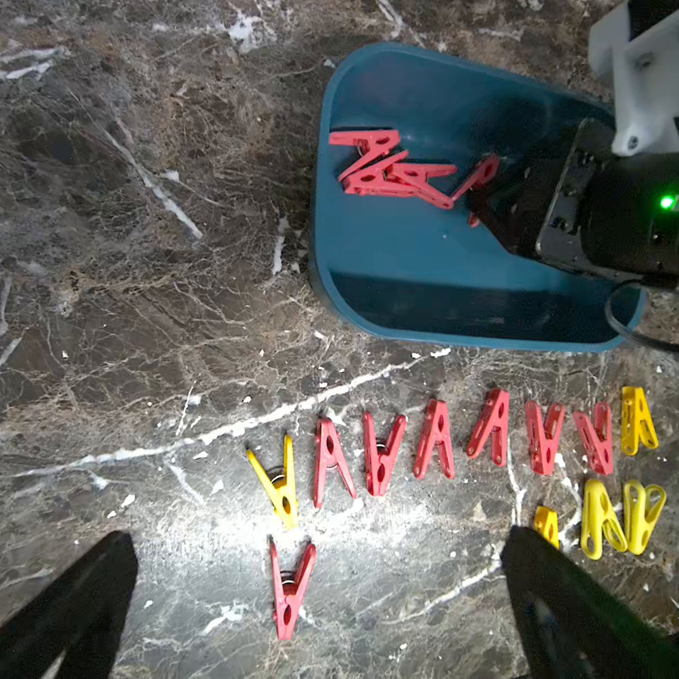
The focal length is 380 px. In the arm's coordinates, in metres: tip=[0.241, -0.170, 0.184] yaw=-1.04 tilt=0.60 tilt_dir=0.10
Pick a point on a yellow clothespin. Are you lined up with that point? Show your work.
Yellow clothespin: pixel (639, 430)
Spot straight below the gripper: (246, 427)
Offset right in the image ≈ 0.354 m
Offset up in the image ≈ -0.020 m
Image right, in the arm's axes = (cos(yaw), sin(yaw)) = (cos(-1.04), sin(-1.04)) = (0.506, -0.862)
Image up, in the arm's axes = (-sin(yaw), cos(yaw)) = (0.862, 0.506)
Move = offset right × image right + offset up × image up = 0.354 × (0.506, -0.862) + (-0.020) × (0.862, 0.506) = (0.162, -0.315) m
New position = tip + move = (0.241, -0.170) + (0.162, -0.315) = (0.403, -0.485) m
Distance to move = √(0.162² + (-0.315)²) = 0.354 m
Lined up (within 0.02 m)? 0.354 ≥ 0.02, so no
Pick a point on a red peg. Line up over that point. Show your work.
Red peg: pixel (435, 425)
Spot straight below the gripper: (246, 427)
Offset right in the image ≈ 0.137 m
Offset up in the image ≈ -0.004 m
Image right, in the arm's axes = (cos(yaw), sin(yaw)) = (cos(-1.04), sin(-1.04)) = (0.506, -0.862)
Image up, in the arm's axes = (-sin(yaw), cos(yaw)) = (0.862, 0.506)
Move = offset right × image right + offset up × image up = 0.137 × (0.506, -0.862) + (-0.004) × (0.862, 0.506) = (0.066, -0.120) m
New position = tip + move = (0.241, -0.170) + (0.066, -0.120) = (0.307, -0.290) m
Distance to move = √(0.066² + (-0.120)²) = 0.137 m
Already lined up (within 0.02 m)? 0.137 ≥ 0.02, so no
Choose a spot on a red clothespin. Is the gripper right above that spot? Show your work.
Red clothespin: pixel (491, 425)
Spot straight below the gripper: (246, 427)
Offset right in the image ≈ 0.186 m
Offset up in the image ≈ -0.006 m
Image right, in the arm's axes = (cos(yaw), sin(yaw)) = (cos(-1.04), sin(-1.04)) = (0.506, -0.862)
Image up, in the arm's axes = (-sin(yaw), cos(yaw)) = (0.862, 0.506)
Move = offset right × image right + offset up × image up = 0.186 × (0.506, -0.862) + (-0.006) × (0.862, 0.506) = (0.089, -0.163) m
New position = tip + move = (0.241, -0.170) + (0.089, -0.163) = (0.330, -0.333) m
Distance to move = √(0.089² + (-0.163)²) = 0.186 m
Lined up (within 0.02 m)? 0.186 ≥ 0.02, so no
